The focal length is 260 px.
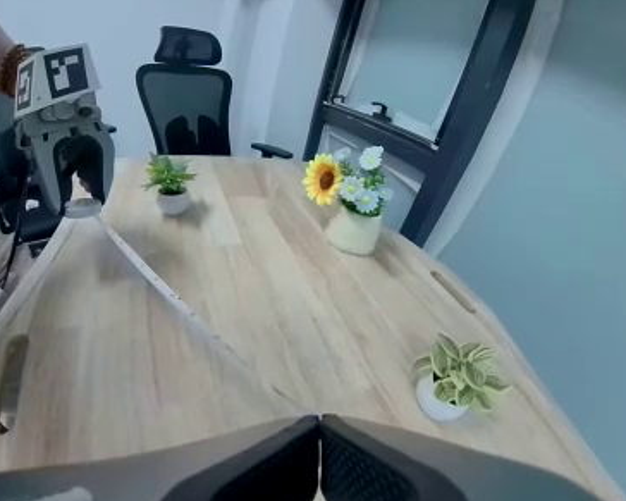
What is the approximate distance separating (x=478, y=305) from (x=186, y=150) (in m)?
1.316

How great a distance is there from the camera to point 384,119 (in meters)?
1.067

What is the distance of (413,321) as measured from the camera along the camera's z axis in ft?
1.208

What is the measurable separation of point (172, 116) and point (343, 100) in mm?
846

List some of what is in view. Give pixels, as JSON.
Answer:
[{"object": "thin whitish tape", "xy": [174, 300]}]

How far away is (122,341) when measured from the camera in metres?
0.238

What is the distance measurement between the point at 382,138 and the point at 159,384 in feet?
3.612

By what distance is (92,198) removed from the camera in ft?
0.918

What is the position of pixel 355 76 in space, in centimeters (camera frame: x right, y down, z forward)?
(20.8, -89.8, 123.4)

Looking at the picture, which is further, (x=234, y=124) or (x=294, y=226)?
(x=234, y=124)

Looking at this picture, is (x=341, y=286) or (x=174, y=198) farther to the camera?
(x=174, y=198)

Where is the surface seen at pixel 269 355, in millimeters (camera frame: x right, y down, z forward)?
(-49, 115, 270)

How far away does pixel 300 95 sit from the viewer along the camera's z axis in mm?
1305

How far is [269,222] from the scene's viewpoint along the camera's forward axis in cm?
51.0

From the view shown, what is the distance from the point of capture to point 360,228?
458mm

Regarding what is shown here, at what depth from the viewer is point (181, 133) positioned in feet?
3.681

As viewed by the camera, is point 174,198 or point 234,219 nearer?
point 174,198

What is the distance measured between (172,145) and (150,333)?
1.126 meters
